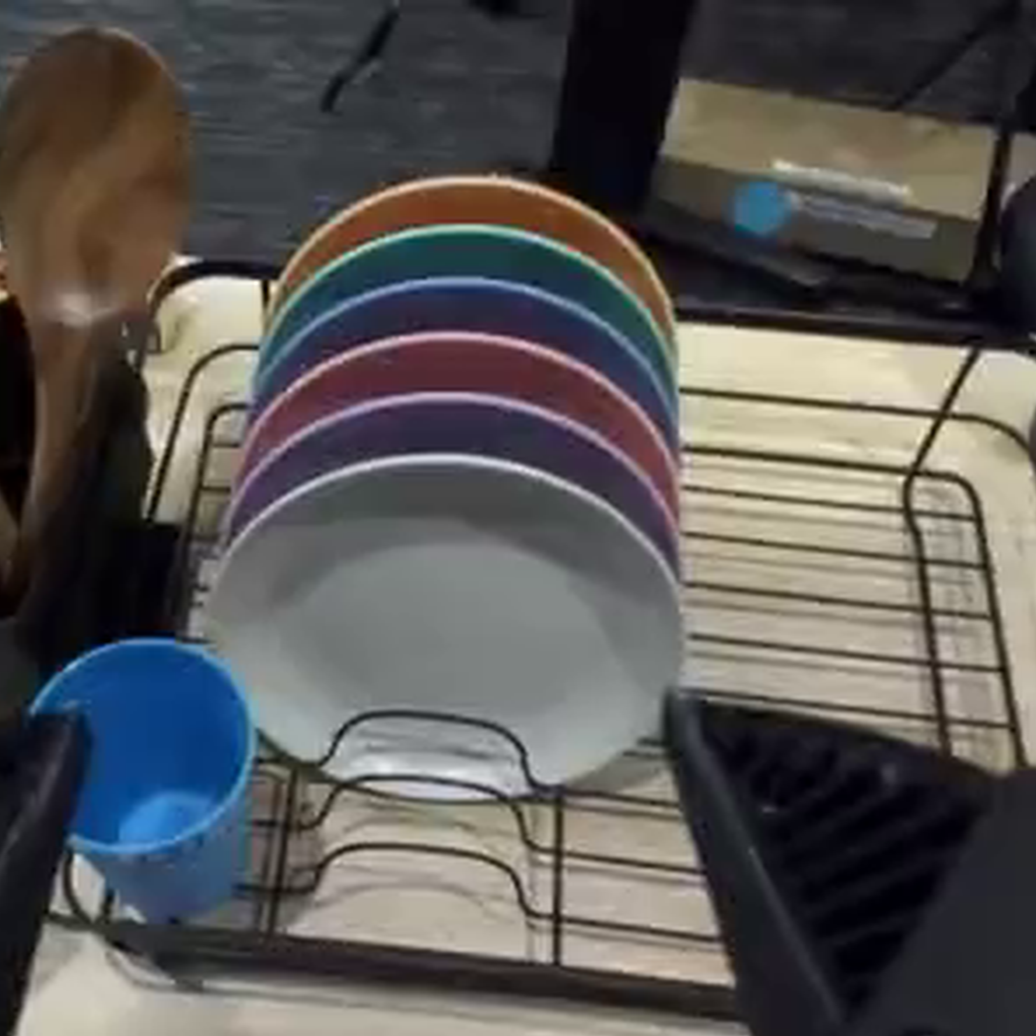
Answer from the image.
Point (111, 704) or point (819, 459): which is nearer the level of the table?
It's point (819, 459).
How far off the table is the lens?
It's 49.8cm up.
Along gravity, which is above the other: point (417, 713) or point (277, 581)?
It's point (277, 581).
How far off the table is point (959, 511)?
Its height is 0.0cm.
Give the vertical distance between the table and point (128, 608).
It's 3.0cm up.
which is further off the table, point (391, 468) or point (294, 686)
It's point (391, 468).
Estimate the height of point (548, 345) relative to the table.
It's 16.1cm up.
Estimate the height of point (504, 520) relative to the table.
Its height is 13.4cm.
